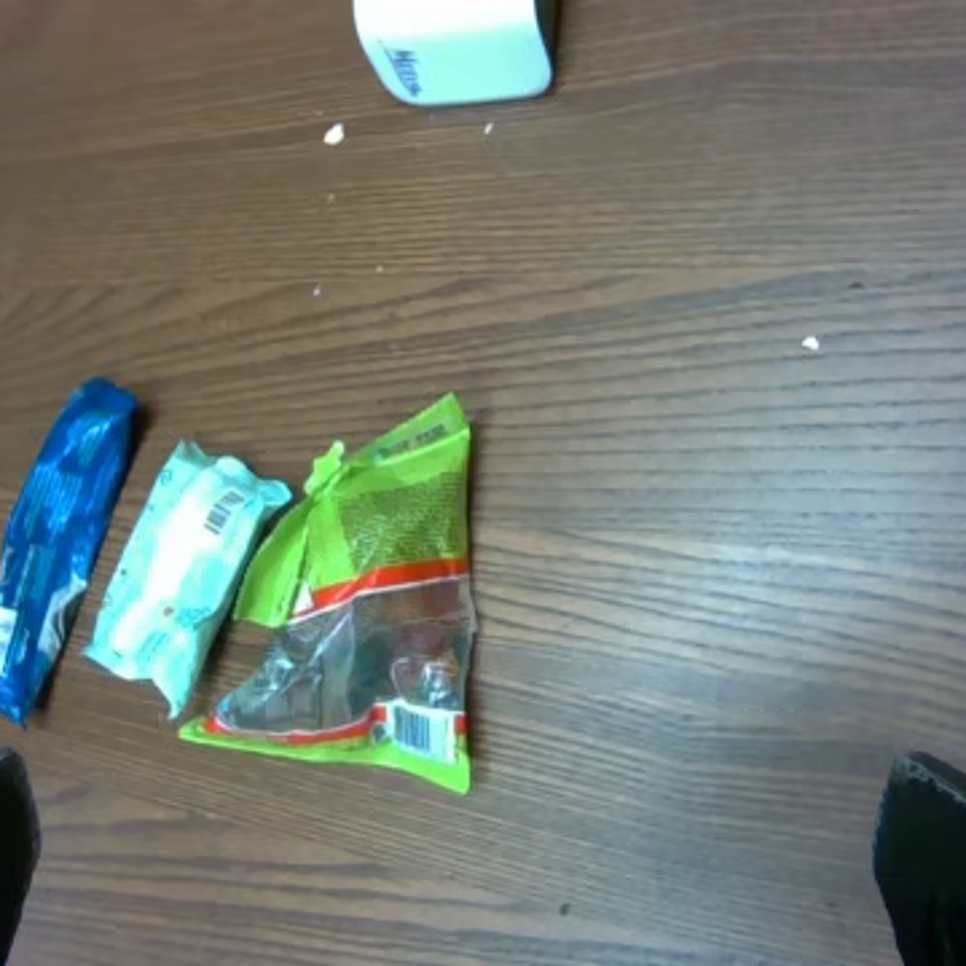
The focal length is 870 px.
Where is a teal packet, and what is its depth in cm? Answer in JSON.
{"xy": [210, 505], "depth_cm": 43.5}
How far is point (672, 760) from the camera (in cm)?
36.6
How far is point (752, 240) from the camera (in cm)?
38.5
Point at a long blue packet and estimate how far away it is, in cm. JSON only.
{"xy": [57, 527], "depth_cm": 47.9}
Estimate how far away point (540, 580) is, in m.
0.398
